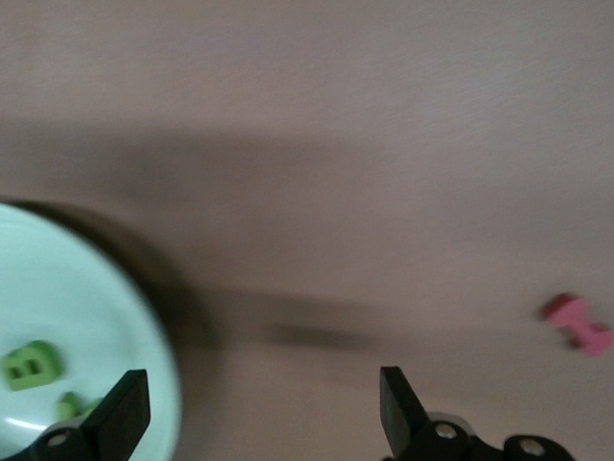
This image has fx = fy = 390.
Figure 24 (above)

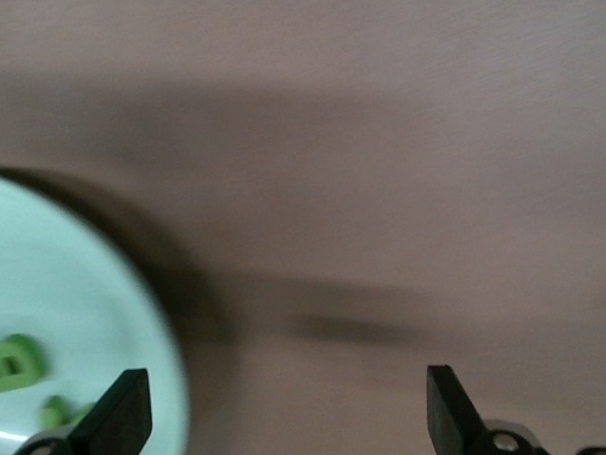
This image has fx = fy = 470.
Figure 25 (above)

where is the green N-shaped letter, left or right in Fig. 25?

left

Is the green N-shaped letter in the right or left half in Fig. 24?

left

